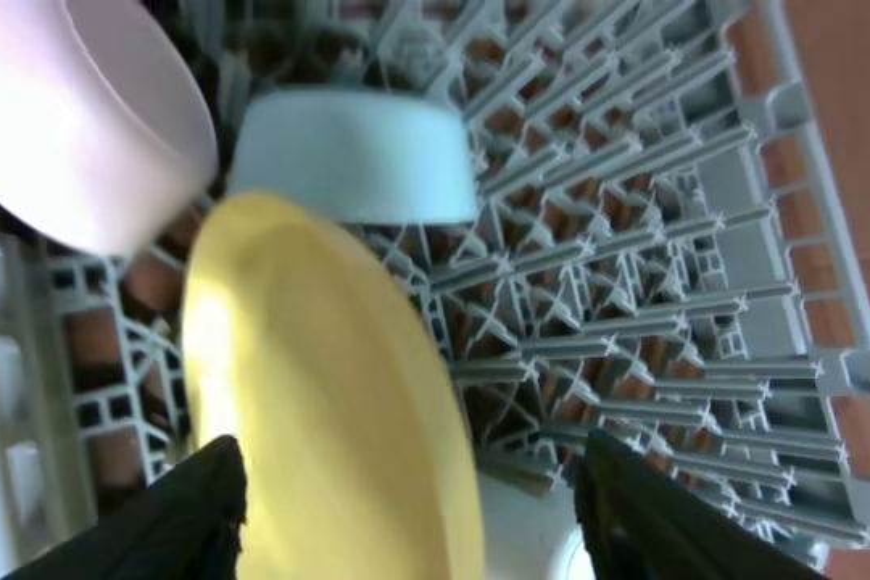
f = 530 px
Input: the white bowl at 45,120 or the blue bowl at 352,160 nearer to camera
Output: the white bowl
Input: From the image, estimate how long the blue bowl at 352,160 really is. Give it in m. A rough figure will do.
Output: about 0.10 metres
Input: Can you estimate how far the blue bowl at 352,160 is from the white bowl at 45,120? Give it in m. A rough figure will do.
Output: about 0.10 metres
